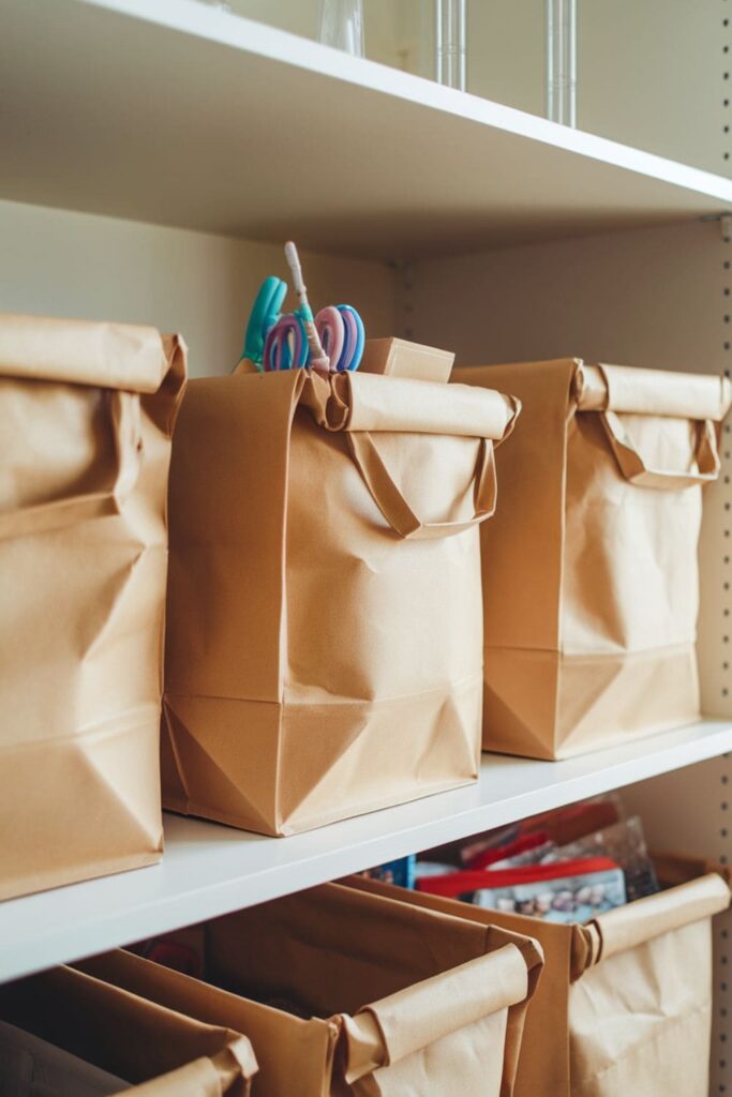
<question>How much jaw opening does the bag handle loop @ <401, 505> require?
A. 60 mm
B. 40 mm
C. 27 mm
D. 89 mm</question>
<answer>D</answer>
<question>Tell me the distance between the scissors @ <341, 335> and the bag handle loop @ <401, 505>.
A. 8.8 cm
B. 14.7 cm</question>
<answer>B</answer>
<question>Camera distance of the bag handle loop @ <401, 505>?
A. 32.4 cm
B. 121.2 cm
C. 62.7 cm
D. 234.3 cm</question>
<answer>B</answer>
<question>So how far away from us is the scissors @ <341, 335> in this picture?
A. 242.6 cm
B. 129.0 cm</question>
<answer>B</answer>
